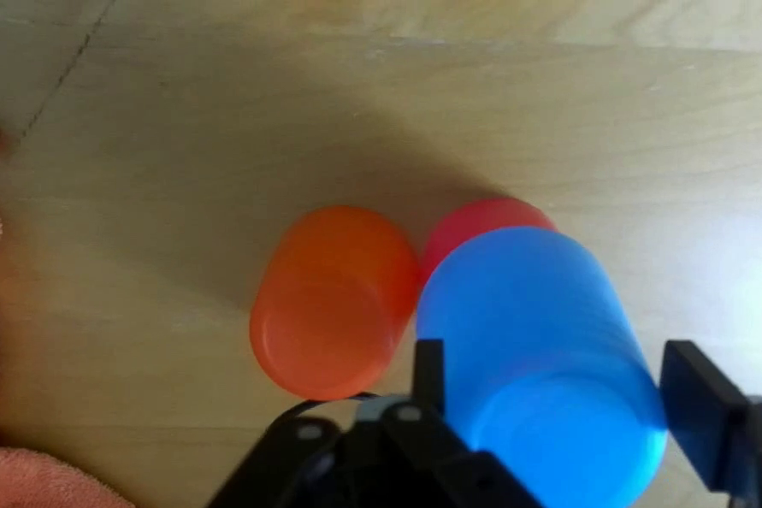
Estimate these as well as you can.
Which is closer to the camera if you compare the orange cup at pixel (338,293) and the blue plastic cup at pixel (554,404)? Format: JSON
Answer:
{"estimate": "blue plastic cup"}
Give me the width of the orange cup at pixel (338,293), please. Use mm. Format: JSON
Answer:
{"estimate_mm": 59}
